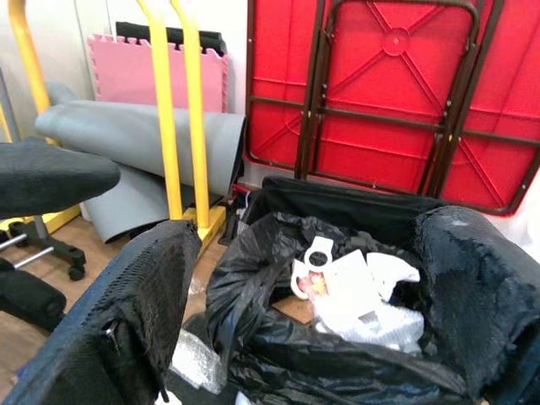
Question: Give the depth of the point at x=485, y=42 relative to the camera. Answer in a sentence.
Answer: The picture puts the point at x=485, y=42 at a depth of 0.812 meters.

Question: Which has the larger distance to the camera, the point at x=95, y=25 or the point at x=529, y=136? Answer in a sentence.
Answer: Seen from the camera, of the point at x=95, y=25 and the point at x=529, y=136 the further one is the point at x=95, y=25.

Question: what is distance of the point at x=365, y=121 to the camera
Answer in a sentence.
Answer: The depth of the point at x=365, y=121 is 1.035 meters.

Question: need distance the point at x=95, y=25 to the point at x=365, y=121
Answer in a sentence.
Answer: Measured point to point, the point at x=95, y=25 and the point at x=365, y=121 are 1.084 meters apart.

Question: Please compare the point at x=451, y=140 and the point at x=223, y=381 and say which is nearer to the camera. Answer in a sentence.
Answer: Between the point at x=451, y=140 and the point at x=223, y=381, the one that comes first in depth is the point at x=223, y=381.

Question: Estimate the distance between the camera and the point at x=282, y=187. Answer in a sentence.
Answer: From where the picture was taken, the point at x=282, y=187 is about 0.884 meters away.

